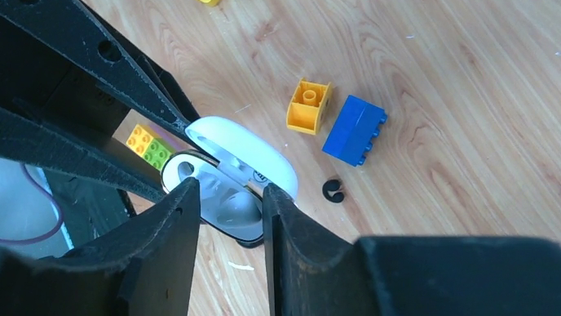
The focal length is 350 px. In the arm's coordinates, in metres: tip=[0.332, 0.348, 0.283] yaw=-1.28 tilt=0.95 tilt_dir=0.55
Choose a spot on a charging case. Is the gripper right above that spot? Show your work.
Charging case: at (249, 166)
Where the gripper would land: (230, 186)
Error right in the image ≈ 0.010 m
Error up in the image ≈ 0.009 m
Image right, in the arm's axes = (cos(yaw), sin(yaw)) = (cos(-1.28), sin(-1.28)) = (0.287, -0.958)
Image up, in the arm's axes = (-sin(yaw), cos(yaw)) = (0.958, 0.287)
Move = error right × image right + error up × image up = 0.010 × (0.287, -0.958) + 0.009 × (0.958, 0.287) = (0.011, -0.007) m
Target = tip + move = (0.332, 0.348) + (0.011, -0.007) = (0.343, 0.341) m
Length of the move = √(0.011² + (-0.007)²) = 0.013 m
Lined up (within 0.02 m)? 0.013 < 0.02, so yes
